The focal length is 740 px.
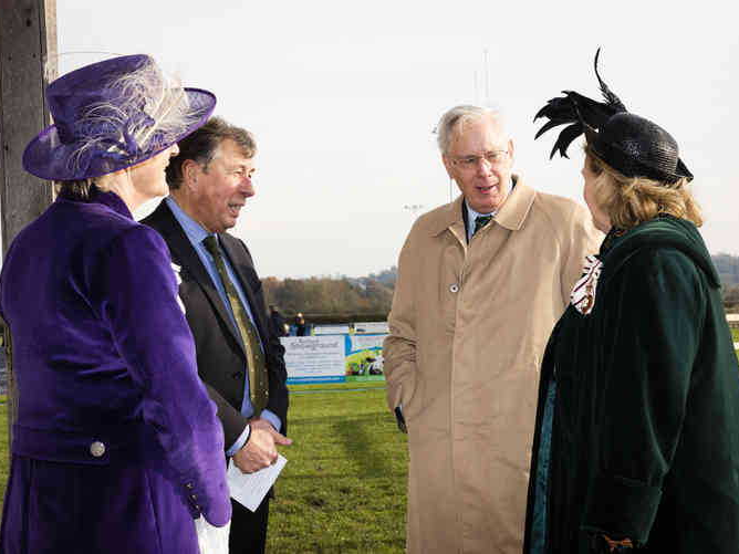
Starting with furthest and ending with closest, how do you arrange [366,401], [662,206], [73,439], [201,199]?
1. [366,401]
2. [201,199]
3. [662,206]
4. [73,439]

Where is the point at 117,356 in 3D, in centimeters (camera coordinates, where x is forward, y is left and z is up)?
(173, 58, -18)

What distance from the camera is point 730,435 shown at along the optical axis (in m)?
1.95

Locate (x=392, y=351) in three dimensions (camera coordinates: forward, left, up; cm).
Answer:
(343, -11, -34)

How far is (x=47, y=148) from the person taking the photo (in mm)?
2028

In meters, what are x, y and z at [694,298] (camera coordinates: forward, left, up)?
(1.91, -0.84, -0.05)

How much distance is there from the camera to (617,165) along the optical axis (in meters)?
2.14

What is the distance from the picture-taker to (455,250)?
10.9ft

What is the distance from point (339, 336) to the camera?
699 inches

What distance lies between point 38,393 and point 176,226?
129cm

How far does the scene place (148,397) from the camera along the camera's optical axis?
1718 mm

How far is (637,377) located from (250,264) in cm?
192

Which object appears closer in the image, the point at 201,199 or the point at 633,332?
the point at 633,332

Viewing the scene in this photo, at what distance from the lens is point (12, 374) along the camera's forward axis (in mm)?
2922

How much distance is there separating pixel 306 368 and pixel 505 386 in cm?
1488

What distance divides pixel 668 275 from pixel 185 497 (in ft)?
4.40

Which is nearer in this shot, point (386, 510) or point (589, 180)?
point (589, 180)

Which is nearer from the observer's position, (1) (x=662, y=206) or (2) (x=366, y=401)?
(1) (x=662, y=206)

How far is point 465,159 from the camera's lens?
325 centimetres

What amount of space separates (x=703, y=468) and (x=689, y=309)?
42 cm

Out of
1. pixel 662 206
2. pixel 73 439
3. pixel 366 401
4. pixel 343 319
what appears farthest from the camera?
pixel 343 319

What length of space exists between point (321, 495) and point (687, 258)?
5.82 metres

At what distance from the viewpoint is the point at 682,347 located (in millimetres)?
1878
